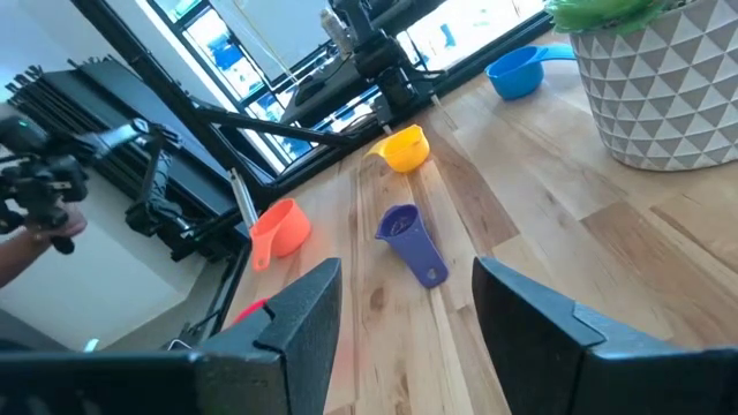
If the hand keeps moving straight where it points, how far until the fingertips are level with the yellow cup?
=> 437 millimeters or so.
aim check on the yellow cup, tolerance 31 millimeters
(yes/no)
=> No
